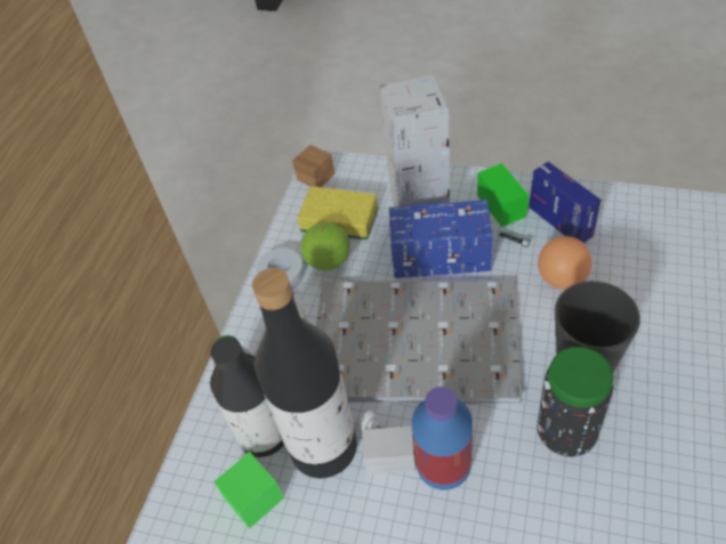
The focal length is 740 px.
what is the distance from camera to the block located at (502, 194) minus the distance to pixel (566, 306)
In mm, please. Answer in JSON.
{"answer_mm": 175}
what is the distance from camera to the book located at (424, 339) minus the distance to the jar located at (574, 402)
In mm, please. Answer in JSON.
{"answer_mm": 191}
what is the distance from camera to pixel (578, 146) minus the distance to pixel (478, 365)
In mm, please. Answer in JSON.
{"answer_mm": 1551}
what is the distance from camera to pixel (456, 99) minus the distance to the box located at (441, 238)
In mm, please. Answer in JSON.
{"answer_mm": 1712}
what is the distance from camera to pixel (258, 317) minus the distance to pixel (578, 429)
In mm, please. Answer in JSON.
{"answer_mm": 217}
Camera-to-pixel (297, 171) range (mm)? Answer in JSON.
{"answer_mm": 1088}
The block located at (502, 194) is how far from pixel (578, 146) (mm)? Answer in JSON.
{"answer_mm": 1554}
